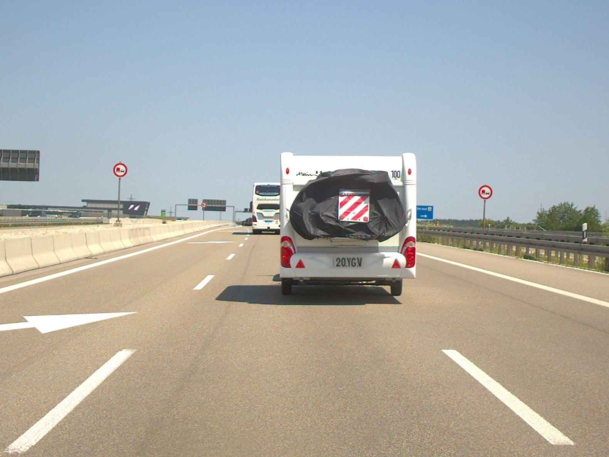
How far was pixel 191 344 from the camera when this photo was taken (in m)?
15.1

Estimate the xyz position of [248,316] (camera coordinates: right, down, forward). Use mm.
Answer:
(-828, 1280, 19344)

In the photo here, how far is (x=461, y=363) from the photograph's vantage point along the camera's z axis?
13569 mm

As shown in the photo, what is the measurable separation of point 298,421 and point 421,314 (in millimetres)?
10514

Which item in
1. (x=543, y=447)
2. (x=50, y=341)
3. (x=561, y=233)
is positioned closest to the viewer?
(x=543, y=447)

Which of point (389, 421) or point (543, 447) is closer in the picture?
point (543, 447)

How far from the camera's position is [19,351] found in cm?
1414

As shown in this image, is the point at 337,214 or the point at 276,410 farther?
the point at 337,214

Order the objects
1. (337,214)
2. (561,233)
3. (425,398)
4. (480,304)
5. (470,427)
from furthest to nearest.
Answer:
(561,233) > (480,304) > (337,214) > (425,398) > (470,427)

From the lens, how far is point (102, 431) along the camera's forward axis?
9145 millimetres

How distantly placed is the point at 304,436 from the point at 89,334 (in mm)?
7608

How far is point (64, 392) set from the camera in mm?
11049

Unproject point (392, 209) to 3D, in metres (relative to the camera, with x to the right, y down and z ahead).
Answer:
(1.36, -0.28, 20.26)

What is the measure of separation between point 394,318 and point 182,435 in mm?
10082

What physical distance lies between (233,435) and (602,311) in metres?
13.1

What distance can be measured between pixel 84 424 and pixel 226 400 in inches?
59.8

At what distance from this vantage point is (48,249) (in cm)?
3591

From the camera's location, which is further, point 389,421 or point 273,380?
point 273,380

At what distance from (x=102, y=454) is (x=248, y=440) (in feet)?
3.44

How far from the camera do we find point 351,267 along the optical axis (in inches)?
819

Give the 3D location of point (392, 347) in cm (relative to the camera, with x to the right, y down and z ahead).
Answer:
(100, 134, 1500)

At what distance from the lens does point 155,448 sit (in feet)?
28.1

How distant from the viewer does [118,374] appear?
485 inches
